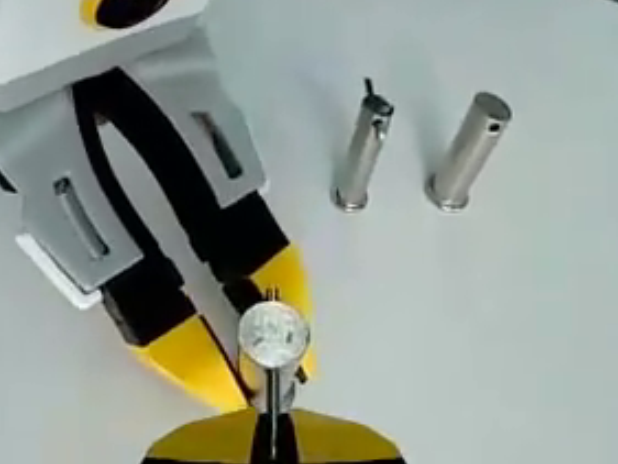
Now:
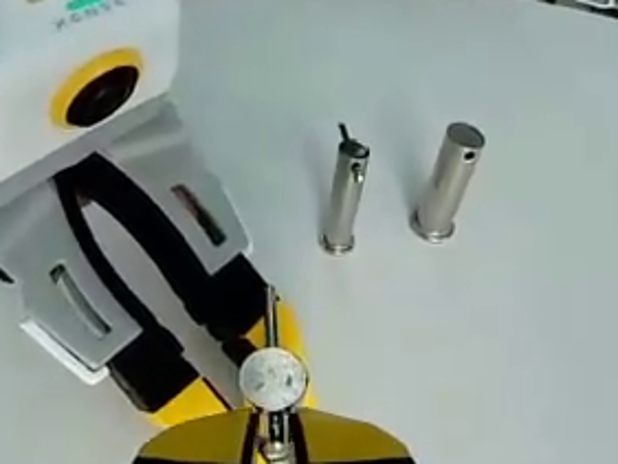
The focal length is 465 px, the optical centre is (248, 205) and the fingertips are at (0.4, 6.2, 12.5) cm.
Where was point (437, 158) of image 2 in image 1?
[461, 125]
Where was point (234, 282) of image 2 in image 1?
[244, 220]
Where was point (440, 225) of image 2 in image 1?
[455, 195]
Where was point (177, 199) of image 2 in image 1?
[196, 125]
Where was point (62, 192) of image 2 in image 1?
[79, 104]
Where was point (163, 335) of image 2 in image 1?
[164, 264]
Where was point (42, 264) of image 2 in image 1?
[47, 175]
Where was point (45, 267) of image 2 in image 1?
[49, 177]
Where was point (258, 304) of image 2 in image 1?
[266, 247]
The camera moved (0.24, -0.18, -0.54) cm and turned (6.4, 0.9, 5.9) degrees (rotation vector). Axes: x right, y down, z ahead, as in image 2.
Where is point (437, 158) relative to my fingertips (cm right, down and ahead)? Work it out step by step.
In image 1: (461, 125)
Lens distortion: too large to triangulate
Depth ≈ 21.4 cm
Right of the camera ≈ 9.2 cm
Down from the camera ≈ -2.3 cm
From the fingertips = (right, down, depth) − fingertips = (9.2, -2.3, 21.4) − (0.4, 6.2, 12.5) = (8.8, -8.5, 8.9) cm
Would the fingertips close on that exact spot? no
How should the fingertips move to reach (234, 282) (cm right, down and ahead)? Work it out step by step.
In image 1: (244, 220)
Lens distortion: small
Without the rotation = (244, 220) rotated by (-6.4, -0.9, -5.9) degrees = (241, 273)
Parallax in y = 273 − 282 = -9 px, too small to triangulate
Depth ≈ 16.3 cm
Right of the camera = (x − centre x) × depth ÷ focal length = (234 − 248) × 16.3 ÷ 465 = -0.5 cm
Down from the camera = (y − centre y) × depth ÷ focal length = (282 − 205) × 16.3 ÷ 465 = 2.7 cm
From the fingertips = (right, down, depth) − fingertips = (-0.5, 2.7, 16.3) − (0.4, 6.2, 12.5) = (-0.9, -3.5, 3.8) cm
Would the fingertips close on that exact spot? no
